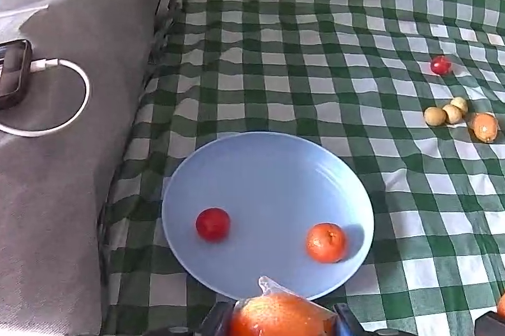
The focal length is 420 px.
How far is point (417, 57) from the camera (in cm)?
60.5
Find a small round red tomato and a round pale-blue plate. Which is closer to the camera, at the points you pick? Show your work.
Small round red tomato: pixel (212, 223), depth ≈ 36.6 cm
Round pale-blue plate: pixel (278, 185), depth ≈ 42.1 cm
Comparison: 36.6 < 42.1
Answer: small round red tomato
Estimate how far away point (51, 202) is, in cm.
25.7
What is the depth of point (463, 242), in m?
0.409
